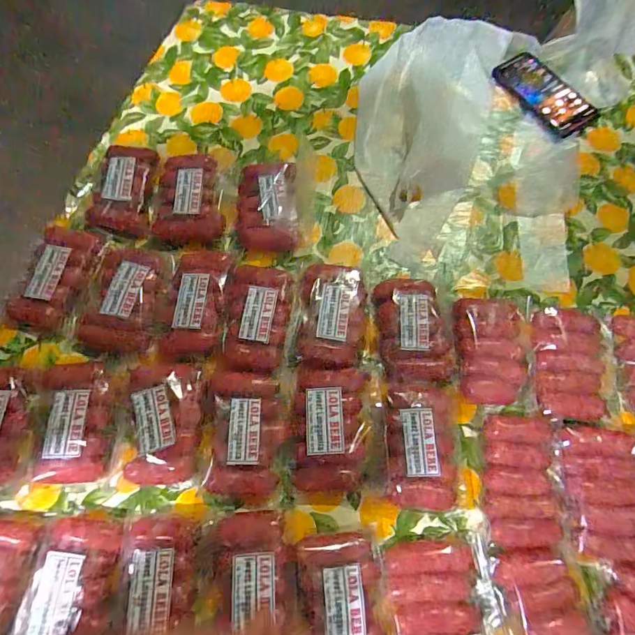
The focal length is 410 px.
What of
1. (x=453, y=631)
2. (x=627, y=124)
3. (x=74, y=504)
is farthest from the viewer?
(x=627, y=124)

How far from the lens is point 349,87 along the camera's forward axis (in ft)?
2.130

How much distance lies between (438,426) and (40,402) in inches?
17.74

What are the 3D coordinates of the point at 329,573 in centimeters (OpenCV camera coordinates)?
(1.1, 25.2, 40.7)

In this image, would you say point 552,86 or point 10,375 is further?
point 552,86

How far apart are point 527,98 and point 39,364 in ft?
2.563

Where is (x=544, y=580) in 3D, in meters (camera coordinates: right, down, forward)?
(0.227, 0.262, 0.412)

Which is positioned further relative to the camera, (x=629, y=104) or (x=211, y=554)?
(x=629, y=104)

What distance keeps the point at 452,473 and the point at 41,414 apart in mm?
462

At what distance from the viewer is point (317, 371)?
482mm

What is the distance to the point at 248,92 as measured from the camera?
2.114 feet

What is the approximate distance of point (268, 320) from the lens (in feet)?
1.632

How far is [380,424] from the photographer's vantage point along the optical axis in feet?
1.517

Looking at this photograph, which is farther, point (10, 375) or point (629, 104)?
point (629, 104)

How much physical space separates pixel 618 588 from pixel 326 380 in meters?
0.359

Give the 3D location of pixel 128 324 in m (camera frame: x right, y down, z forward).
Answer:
(-0.226, 0.008, 0.495)

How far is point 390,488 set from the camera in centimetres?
44.2

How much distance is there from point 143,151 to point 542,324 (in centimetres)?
58.7

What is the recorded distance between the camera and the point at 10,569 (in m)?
0.406

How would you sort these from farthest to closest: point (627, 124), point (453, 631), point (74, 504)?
point (627, 124) → point (74, 504) → point (453, 631)

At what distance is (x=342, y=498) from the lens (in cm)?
45.5

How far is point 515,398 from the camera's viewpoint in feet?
1.555

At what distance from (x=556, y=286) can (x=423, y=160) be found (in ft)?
0.806
